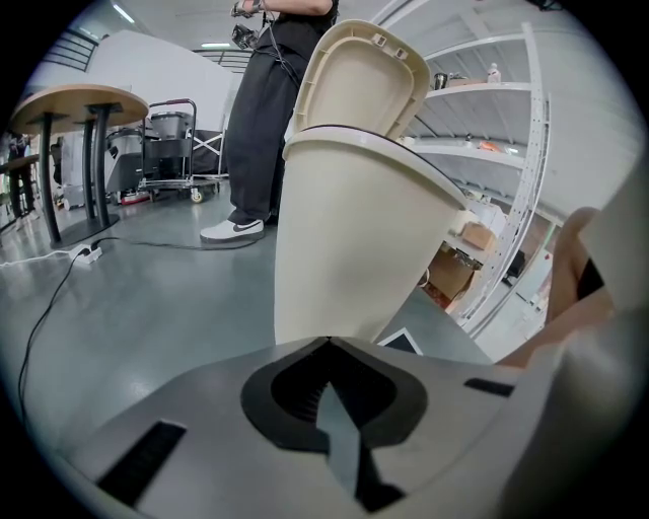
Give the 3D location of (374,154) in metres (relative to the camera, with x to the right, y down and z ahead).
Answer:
(0.028, -0.062, 0.077)

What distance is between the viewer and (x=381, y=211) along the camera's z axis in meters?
0.094

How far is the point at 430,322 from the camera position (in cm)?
49.7

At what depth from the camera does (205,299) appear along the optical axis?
366mm

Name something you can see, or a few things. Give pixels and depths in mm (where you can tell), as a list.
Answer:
- round table (72, 106)
- bin wall (355, 234): 102 mm
- raised lid (360, 76)
- standing person (258, 122)

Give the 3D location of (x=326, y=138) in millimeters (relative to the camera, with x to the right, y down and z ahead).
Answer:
(-1, -74, 78)

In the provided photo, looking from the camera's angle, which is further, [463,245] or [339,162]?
[463,245]

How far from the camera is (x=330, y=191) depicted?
3.72 inches

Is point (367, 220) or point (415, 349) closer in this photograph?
point (367, 220)

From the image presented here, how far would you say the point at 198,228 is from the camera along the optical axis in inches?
27.91

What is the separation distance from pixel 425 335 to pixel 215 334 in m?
0.621

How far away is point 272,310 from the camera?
0.410m

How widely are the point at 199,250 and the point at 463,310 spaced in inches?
47.77

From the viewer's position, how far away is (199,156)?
4.505ft

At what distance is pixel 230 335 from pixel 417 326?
1.874ft

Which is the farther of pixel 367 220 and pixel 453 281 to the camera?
pixel 453 281

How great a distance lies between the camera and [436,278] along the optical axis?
32.23 inches

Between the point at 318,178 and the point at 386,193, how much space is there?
0.149 ft
